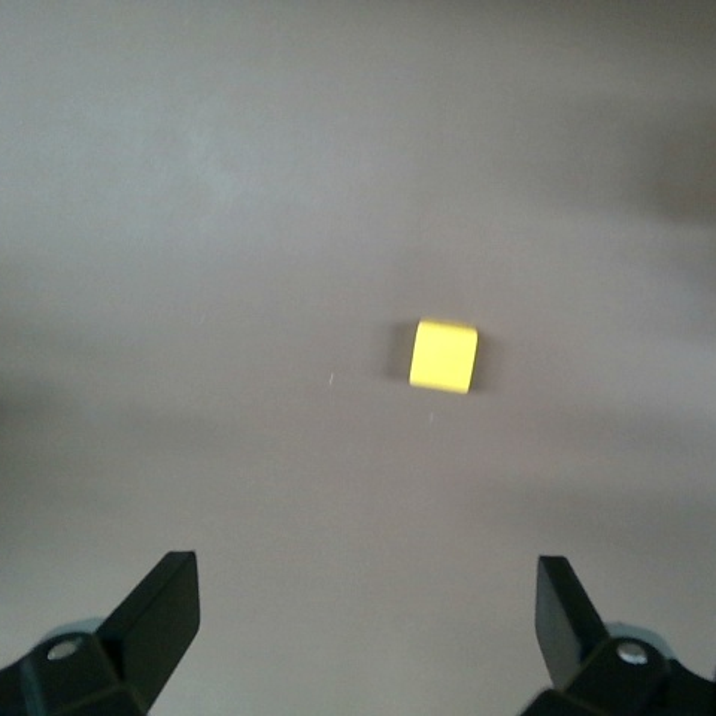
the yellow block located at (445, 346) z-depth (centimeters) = 48.1
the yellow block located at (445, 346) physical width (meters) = 0.051
